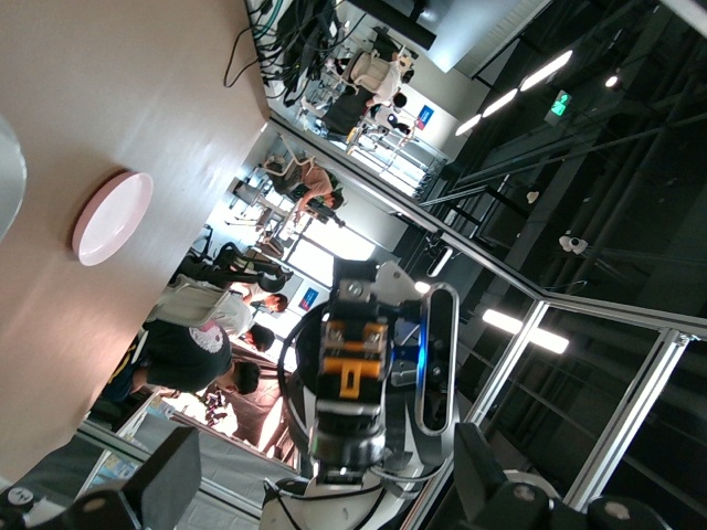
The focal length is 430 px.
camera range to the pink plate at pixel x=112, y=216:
73.8 centimeters.
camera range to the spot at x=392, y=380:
36.7 centimeters.
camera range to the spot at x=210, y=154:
109.4 centimeters.
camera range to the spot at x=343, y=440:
19.1 centimeters.
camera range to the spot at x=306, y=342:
30.4 centimeters.
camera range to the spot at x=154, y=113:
69.2 centimeters.
